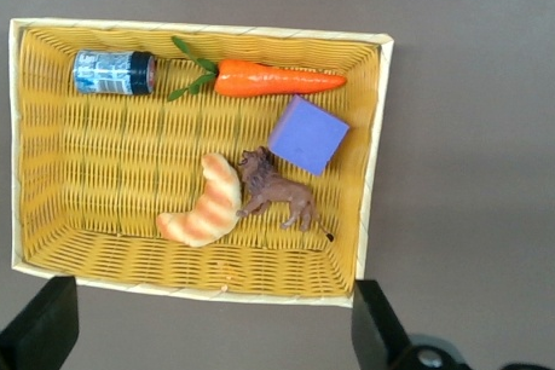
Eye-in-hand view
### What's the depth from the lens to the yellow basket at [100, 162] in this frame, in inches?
approx. 22.1in

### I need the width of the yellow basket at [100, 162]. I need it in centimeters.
approx. 38.2cm

